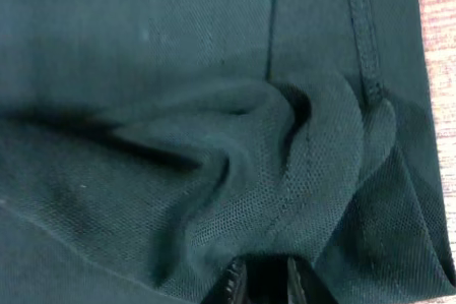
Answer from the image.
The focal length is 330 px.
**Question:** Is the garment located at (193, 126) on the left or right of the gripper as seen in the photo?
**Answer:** left

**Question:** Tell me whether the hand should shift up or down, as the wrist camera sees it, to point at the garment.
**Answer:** up

